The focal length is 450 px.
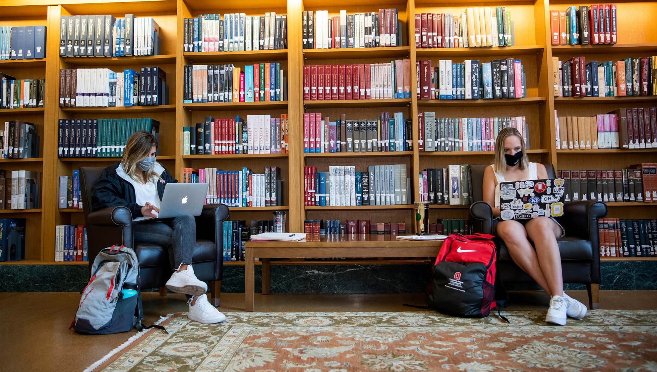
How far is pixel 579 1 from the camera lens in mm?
3713

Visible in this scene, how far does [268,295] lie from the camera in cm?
323

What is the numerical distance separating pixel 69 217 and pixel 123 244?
1.75 m

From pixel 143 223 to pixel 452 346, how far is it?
1861 mm

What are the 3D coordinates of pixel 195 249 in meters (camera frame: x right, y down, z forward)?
(-0.77, 0.36, 2.58)

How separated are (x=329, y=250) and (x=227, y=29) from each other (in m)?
2.09

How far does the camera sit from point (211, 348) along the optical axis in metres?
1.83

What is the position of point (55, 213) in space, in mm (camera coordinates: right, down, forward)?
(-2144, 215, 3518)

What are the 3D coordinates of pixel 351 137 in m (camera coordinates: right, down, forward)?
(0.18, -0.38, 3.50)

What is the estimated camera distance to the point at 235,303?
2900mm

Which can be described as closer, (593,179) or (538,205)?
(538,205)

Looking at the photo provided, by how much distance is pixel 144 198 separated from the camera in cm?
279

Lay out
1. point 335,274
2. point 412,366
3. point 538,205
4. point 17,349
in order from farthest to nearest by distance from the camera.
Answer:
point 335,274, point 538,205, point 17,349, point 412,366

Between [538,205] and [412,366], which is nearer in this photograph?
[412,366]

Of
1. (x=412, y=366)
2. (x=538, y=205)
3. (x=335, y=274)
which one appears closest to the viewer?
(x=412, y=366)

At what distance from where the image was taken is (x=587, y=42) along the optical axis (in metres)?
3.45

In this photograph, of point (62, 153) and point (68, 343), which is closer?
point (68, 343)

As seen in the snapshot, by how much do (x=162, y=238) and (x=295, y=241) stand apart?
0.76 meters

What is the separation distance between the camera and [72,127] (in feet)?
11.7

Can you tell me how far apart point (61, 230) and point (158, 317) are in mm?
1553

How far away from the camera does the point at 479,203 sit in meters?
2.69

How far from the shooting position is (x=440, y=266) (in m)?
2.39

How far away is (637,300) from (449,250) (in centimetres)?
136
